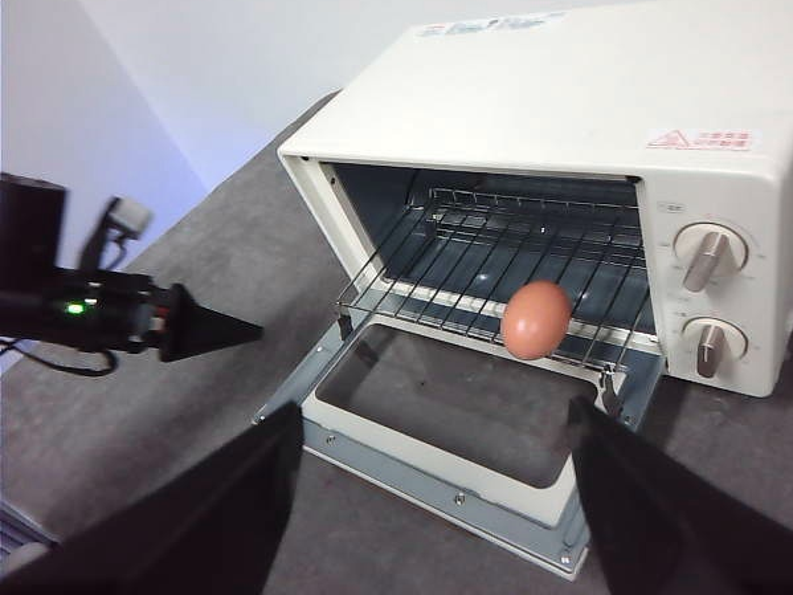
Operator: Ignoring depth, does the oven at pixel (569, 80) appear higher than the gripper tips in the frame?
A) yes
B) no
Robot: A)
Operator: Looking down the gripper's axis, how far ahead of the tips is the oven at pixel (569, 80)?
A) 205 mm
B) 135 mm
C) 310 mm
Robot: C)
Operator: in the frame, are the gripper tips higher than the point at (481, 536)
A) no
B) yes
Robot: B)
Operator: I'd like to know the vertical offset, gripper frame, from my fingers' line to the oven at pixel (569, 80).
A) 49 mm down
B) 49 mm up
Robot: B)
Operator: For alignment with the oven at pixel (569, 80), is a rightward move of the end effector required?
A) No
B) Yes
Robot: B)
